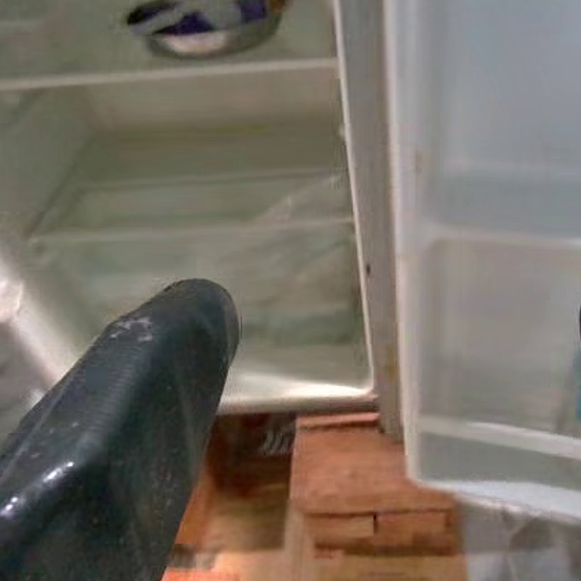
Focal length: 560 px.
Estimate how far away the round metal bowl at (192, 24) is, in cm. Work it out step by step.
Physical span ≈ 14.4 cm
Opposite edges: (137, 34), (284, 10)
Apparent span = √((284 − 137)² + (34 − 10)²) = 149 px
Depth = focal length × physical span / apparent span = 560 × 14.4 / 149 = 54.1 cm
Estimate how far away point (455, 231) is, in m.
0.395
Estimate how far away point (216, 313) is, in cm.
9.1
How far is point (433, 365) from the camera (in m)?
0.519
